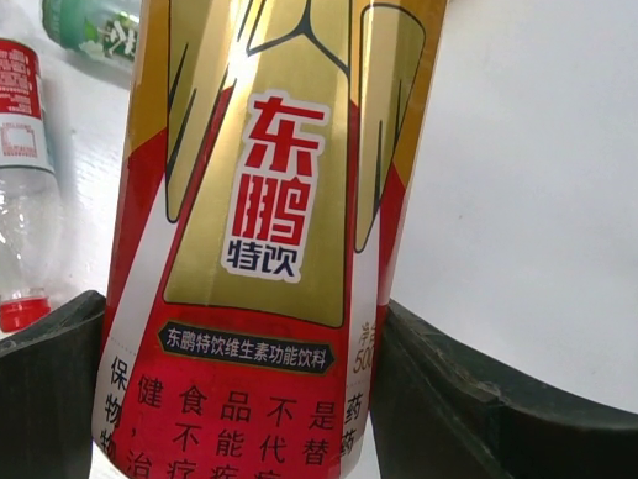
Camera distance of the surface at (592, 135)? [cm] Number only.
44.8
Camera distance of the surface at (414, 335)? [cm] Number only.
11.0
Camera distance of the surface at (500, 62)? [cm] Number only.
44.4
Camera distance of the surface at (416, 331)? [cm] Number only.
11.2
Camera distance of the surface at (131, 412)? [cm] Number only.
10.8
